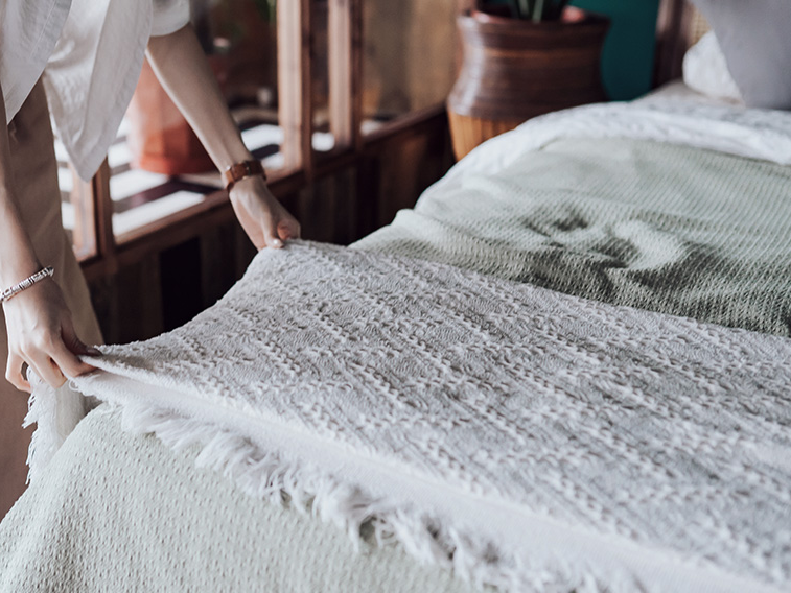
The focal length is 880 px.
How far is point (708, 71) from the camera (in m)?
1.905
